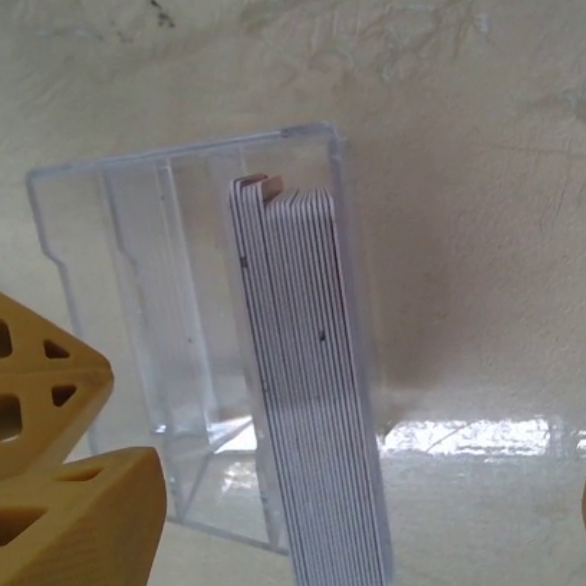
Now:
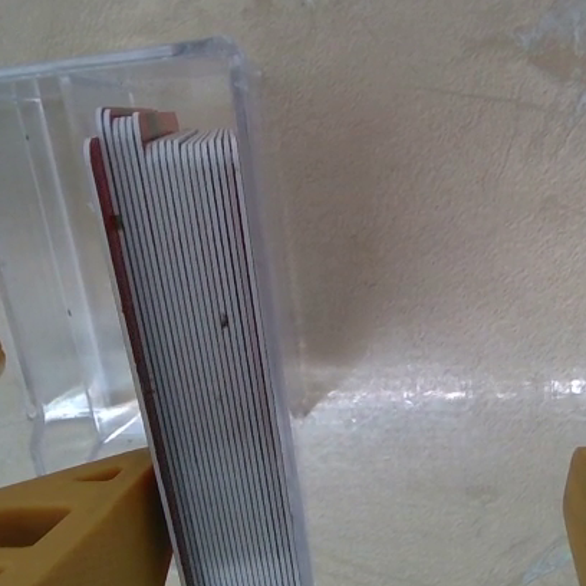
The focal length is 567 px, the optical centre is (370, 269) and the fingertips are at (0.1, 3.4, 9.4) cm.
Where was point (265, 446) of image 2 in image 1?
[354, 438]
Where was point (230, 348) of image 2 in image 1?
[327, 357]
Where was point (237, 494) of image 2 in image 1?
[331, 478]
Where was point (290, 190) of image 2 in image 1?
[372, 234]
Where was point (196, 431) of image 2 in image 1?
[298, 424]
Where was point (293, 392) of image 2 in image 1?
[376, 412]
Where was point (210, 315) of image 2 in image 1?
[311, 331]
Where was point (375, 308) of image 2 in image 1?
[447, 336]
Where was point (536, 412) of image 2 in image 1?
out of view
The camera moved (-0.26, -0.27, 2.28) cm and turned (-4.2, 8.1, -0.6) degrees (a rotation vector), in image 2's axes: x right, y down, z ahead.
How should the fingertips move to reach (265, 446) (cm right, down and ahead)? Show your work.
Same point in image 1: (354, 438)
Lens distortion: small
Without the rotation = (354, 438) rotated by (4.2, -8.1, 0.6) degrees = (272, 395)
Disparity in y = 395 - 446 = -51 px
Pixels from centre = 395 - 269 = 126 px
Depth = (focal length * move down - pixels from centre * move ahead) / disparity = (567 * (-0.27) - 126 * 2.28) / (-51) = (-153.09 - 287.28) / (-51) = -440.37 / (-51) = 8.6 cm
Right of the camera = (x - centre x) * depth / focal length = (265 - 370) * 8.6 / 567 = -1.6 cm
Down from the camera = (y - centre y) * depth / focal length = (446 - 269) * 8.6 / 567 = 2.7 cm
From the fingertips = (right, down, depth) - fingertips = (-1.6, 2.7, 8.6) - (0.1, 3.4, 9.4) = (-1.7, -0.7, -0.8) cm
Between the fingers? yes
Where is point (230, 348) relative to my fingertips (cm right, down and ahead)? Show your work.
Same point in image 1: (327, 357)
Lens distortion: small
Without the rotation = (327, 357) rotated by (4.2, -8.1, 0.6) degrees = (245, 315)
Disparity in y = 315 - 348 = -33 px
Pixels from centre = 315 - 269 = 46 px
Depth = (focal length * move down - pixels from centre * move ahead) / disparity = (567 * (-0.27) - 46 * 2.28) / (-33) = (-153.09 - 104.88) / (-33) = -257.97 / (-33) = 7.8 cm
Right of the camera = (x - centre x) * depth / focal length = (230 - 370) * 7.8 / 567 = -1.9 cm
Down from the camera = (y - centre y) * depth / focal length = (348 - 269) * 7.8 / 567 = 1.1 cm
From the fingertips = (right, down, depth) - fingertips = (-1.9, 1.1, 7.8) - (0.1, 3.4, 9.4) = (-2.0, -2.3, -1.6) cm
Between the fingers? no
